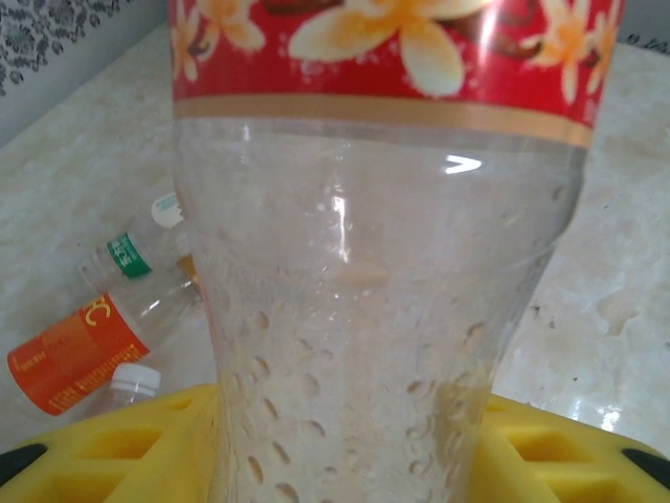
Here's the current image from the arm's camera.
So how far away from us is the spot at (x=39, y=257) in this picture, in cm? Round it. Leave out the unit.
39
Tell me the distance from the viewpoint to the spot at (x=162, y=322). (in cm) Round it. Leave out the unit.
32
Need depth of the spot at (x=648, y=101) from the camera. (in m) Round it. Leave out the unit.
0.44
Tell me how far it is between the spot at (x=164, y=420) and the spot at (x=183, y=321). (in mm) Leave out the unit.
294
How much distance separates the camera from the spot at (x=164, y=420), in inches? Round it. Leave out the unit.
3
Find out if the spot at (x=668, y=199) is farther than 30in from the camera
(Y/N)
N
